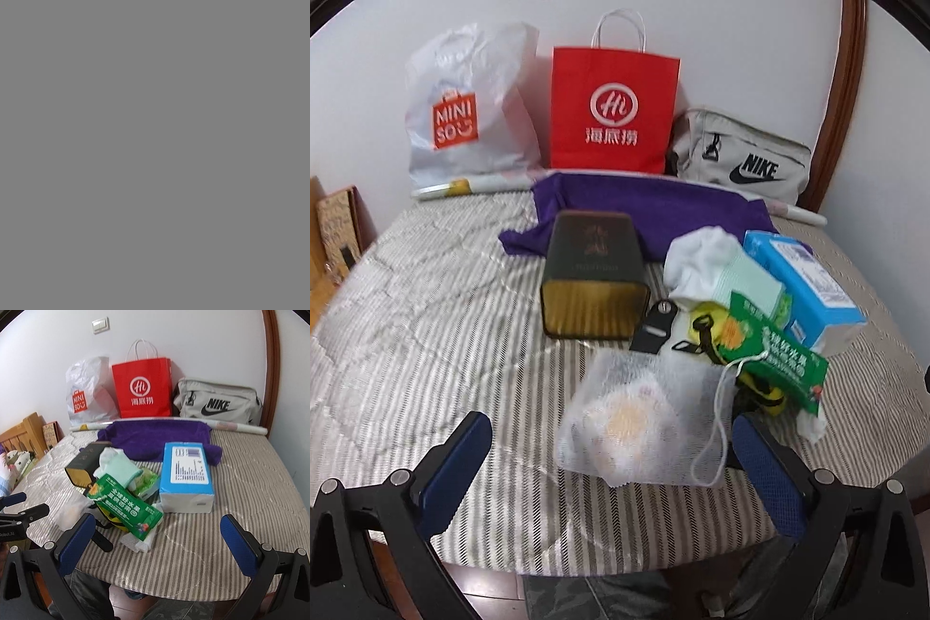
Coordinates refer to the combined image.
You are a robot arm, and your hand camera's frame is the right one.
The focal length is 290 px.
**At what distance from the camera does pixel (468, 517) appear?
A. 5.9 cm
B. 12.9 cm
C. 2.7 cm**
B. 12.9 cm

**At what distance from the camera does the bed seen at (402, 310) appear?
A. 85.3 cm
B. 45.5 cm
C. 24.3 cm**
C. 24.3 cm

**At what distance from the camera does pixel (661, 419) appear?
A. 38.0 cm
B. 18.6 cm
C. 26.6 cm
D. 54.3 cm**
B. 18.6 cm

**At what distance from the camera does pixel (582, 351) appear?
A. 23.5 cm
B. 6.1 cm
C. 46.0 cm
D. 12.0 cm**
A. 23.5 cm

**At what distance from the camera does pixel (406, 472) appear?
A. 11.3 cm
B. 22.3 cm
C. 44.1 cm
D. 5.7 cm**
D. 5.7 cm

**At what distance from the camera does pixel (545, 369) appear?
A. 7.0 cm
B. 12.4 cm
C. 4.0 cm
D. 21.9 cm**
D. 21.9 cm

